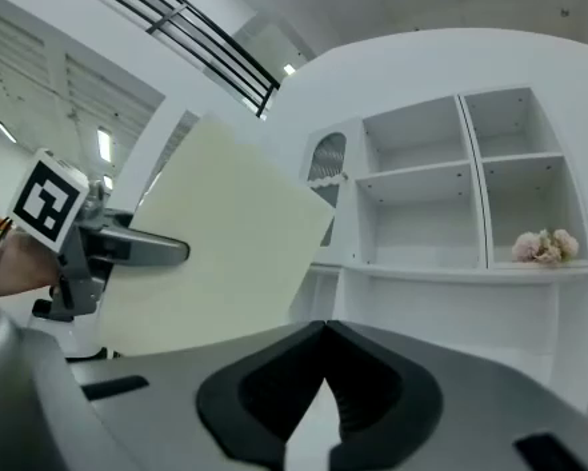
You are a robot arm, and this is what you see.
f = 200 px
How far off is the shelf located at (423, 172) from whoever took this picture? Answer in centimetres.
About 53.1 centimeters
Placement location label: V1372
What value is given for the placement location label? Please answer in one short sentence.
The placement location label is V1372.
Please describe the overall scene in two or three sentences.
The photograph shows a bright indoor space with a tall white shelving unit, most of whose visible compartments are empty. On the left, a gripper bearing a black-and-white square marker holds a flat, pale cream object. Dark gripper parts occupy the lower foreground, and a dark railing is visible overhead.
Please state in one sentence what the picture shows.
The picture shows a gripper holding a flat, pale cream object in front of a white shelving unit in an indoor space.
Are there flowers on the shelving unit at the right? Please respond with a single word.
Yes
